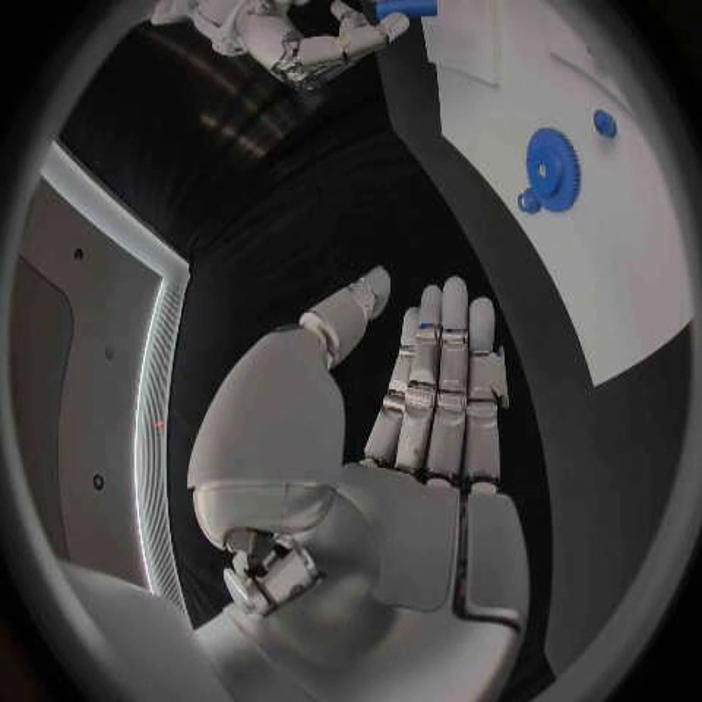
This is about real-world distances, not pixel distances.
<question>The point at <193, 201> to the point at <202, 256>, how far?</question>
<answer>44.7 cm</answer>
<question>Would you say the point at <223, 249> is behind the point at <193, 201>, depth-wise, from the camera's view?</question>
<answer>Yep</answer>
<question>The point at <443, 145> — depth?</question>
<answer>26.3 cm</answer>
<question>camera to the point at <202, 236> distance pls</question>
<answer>120.2 cm</answer>
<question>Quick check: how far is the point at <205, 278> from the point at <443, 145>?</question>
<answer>159.5 cm</answer>
